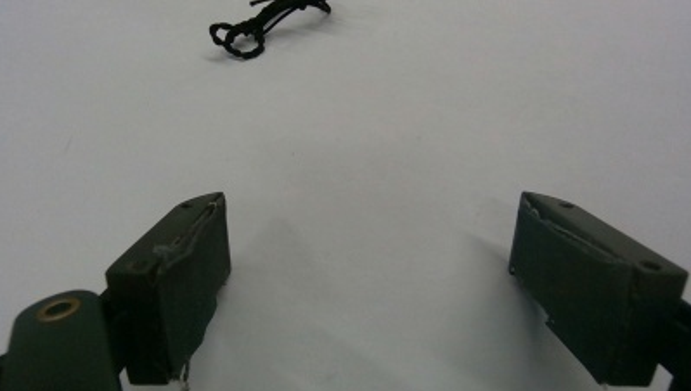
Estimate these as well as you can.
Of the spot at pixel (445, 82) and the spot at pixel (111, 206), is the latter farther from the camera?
no
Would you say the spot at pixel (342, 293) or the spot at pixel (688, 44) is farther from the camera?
the spot at pixel (688, 44)
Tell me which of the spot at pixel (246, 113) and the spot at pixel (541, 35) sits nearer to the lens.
the spot at pixel (246, 113)
